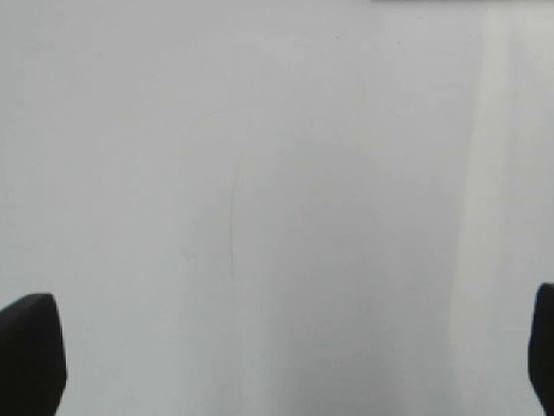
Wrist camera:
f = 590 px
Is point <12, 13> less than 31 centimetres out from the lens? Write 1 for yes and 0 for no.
0
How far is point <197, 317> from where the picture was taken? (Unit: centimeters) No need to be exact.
35 centimetres
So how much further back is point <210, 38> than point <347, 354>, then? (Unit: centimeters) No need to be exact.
10 centimetres
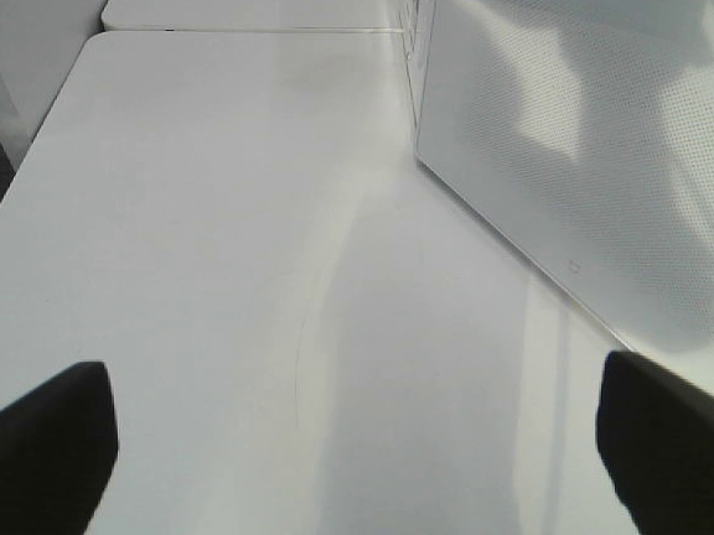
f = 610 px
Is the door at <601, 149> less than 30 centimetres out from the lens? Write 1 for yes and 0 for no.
0
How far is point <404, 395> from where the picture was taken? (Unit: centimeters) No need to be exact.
41 centimetres
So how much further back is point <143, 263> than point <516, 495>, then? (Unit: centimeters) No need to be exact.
11 centimetres
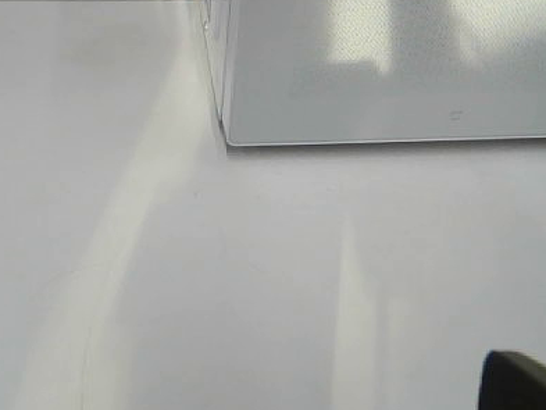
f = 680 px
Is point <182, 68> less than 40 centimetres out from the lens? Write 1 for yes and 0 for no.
0
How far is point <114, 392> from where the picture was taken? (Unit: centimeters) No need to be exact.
39 centimetres
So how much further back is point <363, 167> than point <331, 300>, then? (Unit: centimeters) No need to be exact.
9 centimetres
